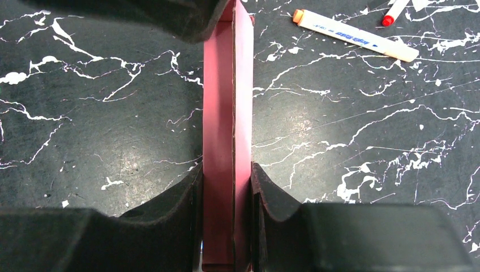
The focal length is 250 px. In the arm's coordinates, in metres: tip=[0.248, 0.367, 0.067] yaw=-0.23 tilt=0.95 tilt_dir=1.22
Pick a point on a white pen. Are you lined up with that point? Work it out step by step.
White pen: at (394, 16)
Spot straight below the gripper: (227, 167)
Error right in the picture ≈ 0.160 m
Error up in the picture ≈ 0.133 m
Picture right, in the arm's axes = (cos(yaw), sin(yaw)) = (cos(-0.23), sin(-0.23)) = (0.974, -0.228)
Picture up, in the arm's axes = (-sin(yaw), cos(yaw)) = (0.228, 0.974)
Move = error right × picture right + error up × picture up = 0.160 × (0.974, -0.228) + 0.133 × (0.228, 0.974) = (0.186, 0.093) m
Target = tip + move = (0.248, 0.367) + (0.186, 0.093) = (0.434, 0.460) m
Length of the move = √(0.186² + 0.093²) = 0.208 m
Lined up (within 0.02 m)? 0.208 ≥ 0.02, so no
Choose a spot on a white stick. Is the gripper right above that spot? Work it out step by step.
White stick: at (309, 20)
Spot straight below the gripper: (227, 167)
Error right in the picture ≈ 0.075 m
Error up in the picture ≈ 0.120 m
Picture right, in the arm's axes = (cos(yaw), sin(yaw)) = (cos(-0.23), sin(-0.23)) = (0.974, -0.228)
Picture up, in the arm's axes = (-sin(yaw), cos(yaw)) = (0.228, 0.974)
Move = error right × picture right + error up × picture up = 0.075 × (0.974, -0.228) + 0.120 × (0.228, 0.974) = (0.100, 0.100) m
Target = tip + move = (0.248, 0.367) + (0.100, 0.100) = (0.348, 0.467) m
Length of the move = √(0.100² + 0.100²) = 0.141 m
Lined up (within 0.02 m)? 0.141 ≥ 0.02, so no
